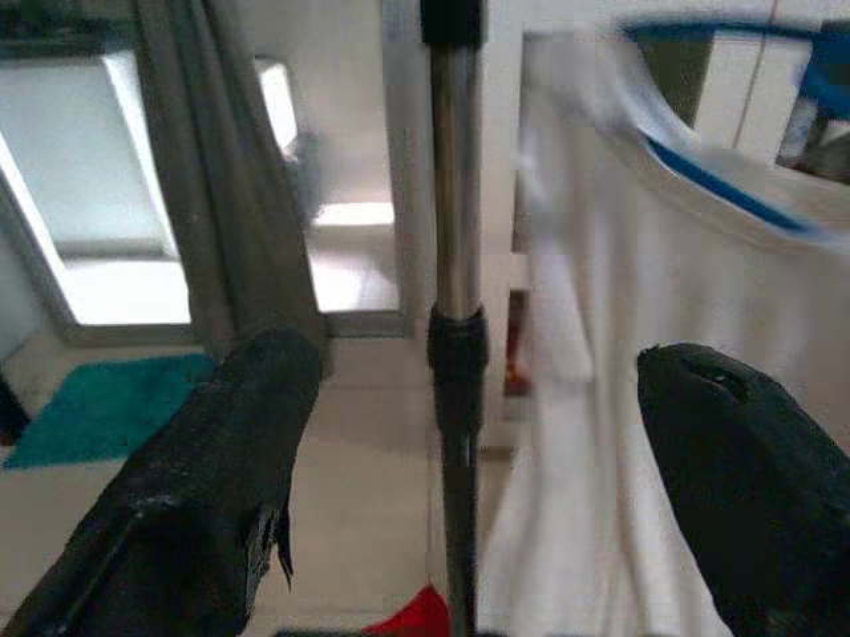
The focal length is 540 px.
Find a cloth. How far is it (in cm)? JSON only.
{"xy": [217, 153], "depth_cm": 93.1}
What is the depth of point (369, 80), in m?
0.975
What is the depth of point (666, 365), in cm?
9.0
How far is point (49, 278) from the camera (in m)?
1.158
